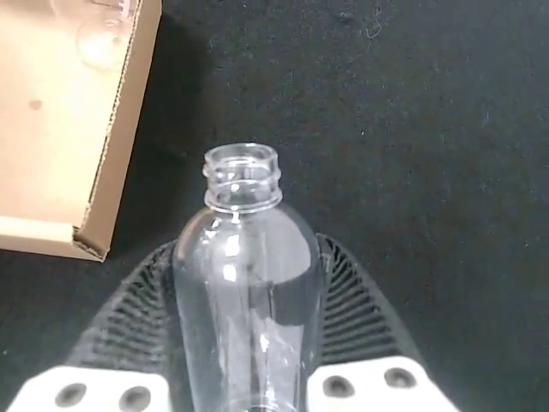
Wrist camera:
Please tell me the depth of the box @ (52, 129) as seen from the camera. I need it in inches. 8.1in
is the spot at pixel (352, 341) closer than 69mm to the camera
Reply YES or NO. NO
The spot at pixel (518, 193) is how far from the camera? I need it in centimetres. 23.0cm
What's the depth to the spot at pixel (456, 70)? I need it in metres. 0.260m
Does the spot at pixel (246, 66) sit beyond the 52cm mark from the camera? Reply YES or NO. NO
